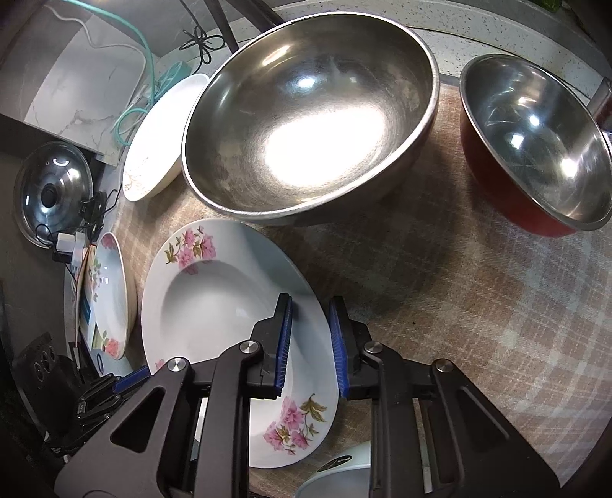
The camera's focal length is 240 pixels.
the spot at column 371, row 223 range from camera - 14.0 cm
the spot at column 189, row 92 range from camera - 23.6 cm
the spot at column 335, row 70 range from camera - 12.2 cm
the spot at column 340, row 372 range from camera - 7.6 cm
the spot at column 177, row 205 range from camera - 21.8 cm
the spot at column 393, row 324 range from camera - 12.5 cm
